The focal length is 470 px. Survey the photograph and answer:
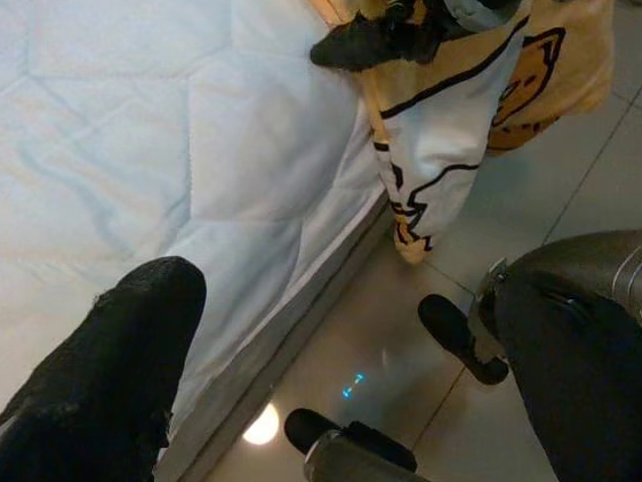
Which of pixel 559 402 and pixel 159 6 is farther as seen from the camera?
pixel 159 6

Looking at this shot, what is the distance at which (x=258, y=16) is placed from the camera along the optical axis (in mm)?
278

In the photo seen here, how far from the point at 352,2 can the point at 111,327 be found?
0.857 feet

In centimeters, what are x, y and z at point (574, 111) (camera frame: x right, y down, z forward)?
(24.8, -12.7, 46.0)

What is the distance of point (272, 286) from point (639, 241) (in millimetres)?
269

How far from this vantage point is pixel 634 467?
63mm

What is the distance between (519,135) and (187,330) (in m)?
0.50

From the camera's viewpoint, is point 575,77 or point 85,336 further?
point 575,77

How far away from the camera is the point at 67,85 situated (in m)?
0.26

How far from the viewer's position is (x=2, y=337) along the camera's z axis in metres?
0.23

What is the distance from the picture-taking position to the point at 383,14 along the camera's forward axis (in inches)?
9.65

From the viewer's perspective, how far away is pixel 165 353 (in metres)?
0.08

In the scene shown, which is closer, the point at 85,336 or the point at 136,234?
the point at 85,336

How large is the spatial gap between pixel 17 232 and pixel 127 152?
0.231 feet

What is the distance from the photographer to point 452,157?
36.1 centimetres

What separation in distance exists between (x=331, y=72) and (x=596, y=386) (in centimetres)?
24.8

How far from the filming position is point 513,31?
12.77 inches

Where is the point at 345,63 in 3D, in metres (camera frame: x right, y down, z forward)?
(0.014, -0.101, 0.265)

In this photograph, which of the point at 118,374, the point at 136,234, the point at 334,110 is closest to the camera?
the point at 118,374

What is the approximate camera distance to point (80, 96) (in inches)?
10.19

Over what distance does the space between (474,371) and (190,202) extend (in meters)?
0.65

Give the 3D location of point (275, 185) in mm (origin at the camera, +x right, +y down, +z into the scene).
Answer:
(-28, -34, 287)

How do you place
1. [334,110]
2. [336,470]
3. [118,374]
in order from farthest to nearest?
1. [336,470]
2. [334,110]
3. [118,374]
